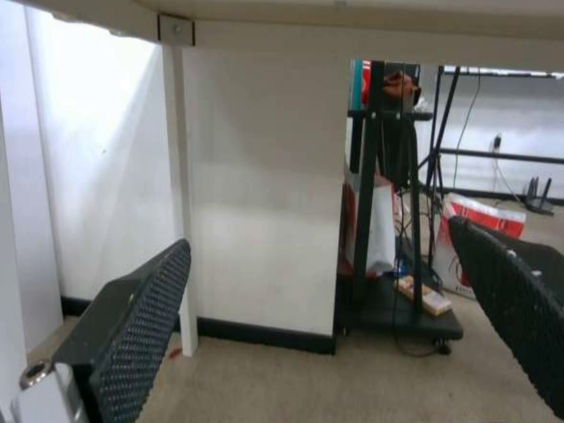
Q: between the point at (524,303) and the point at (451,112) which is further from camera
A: The point at (451,112)
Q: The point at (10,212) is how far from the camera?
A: Around 37.6 centimetres
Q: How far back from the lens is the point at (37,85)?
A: Around 89.7 centimetres
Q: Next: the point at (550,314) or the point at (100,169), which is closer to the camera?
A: The point at (550,314)
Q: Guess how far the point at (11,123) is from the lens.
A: Around 81.7 centimetres
